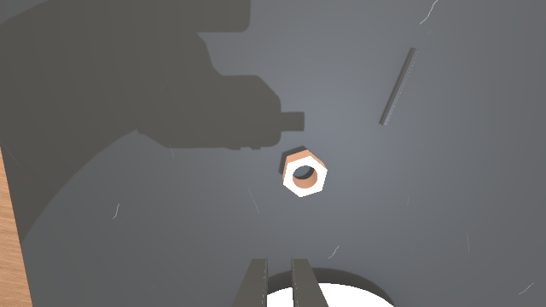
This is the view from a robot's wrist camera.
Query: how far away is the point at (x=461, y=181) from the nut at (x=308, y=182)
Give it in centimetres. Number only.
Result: 13.7
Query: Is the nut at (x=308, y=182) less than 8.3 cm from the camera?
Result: no
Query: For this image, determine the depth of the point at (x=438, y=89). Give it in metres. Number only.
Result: 0.167
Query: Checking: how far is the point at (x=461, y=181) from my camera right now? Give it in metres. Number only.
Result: 0.192
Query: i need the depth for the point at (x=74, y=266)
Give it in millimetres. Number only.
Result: 229
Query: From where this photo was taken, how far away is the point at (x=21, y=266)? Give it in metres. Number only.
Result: 1.151
